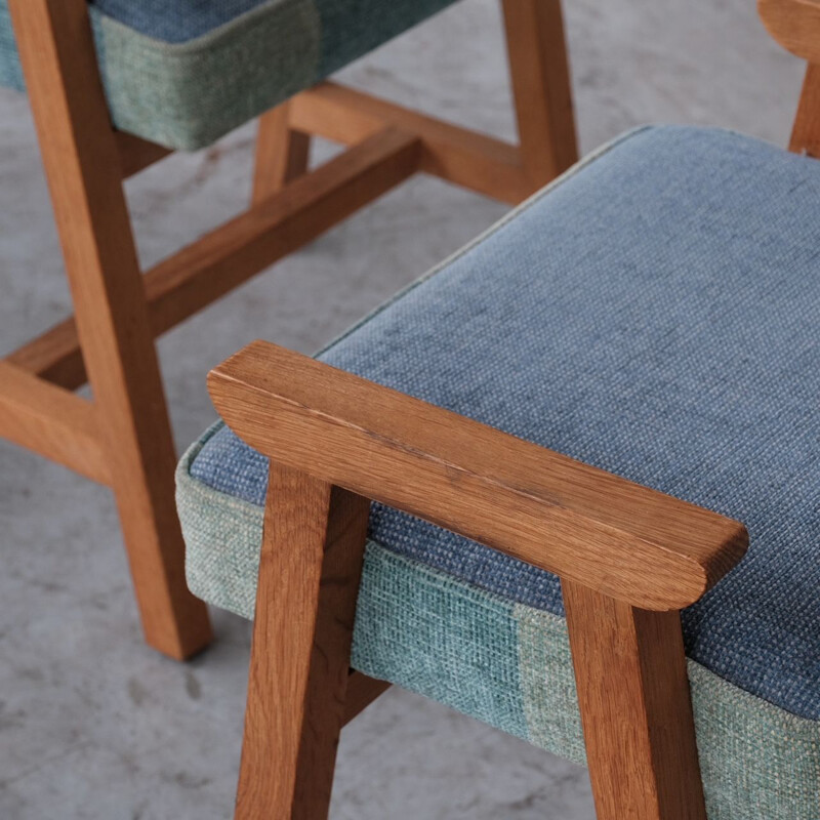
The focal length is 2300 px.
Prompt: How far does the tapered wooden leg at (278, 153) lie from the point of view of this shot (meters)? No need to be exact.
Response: 2.05 meters.

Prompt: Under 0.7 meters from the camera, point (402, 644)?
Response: No.

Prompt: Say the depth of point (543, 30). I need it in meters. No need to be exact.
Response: 1.81 meters.

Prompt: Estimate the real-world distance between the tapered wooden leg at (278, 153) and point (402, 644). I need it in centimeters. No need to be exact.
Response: 99 centimeters.

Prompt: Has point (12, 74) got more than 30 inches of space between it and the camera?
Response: Yes.

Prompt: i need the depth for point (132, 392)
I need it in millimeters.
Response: 1486 millimeters.

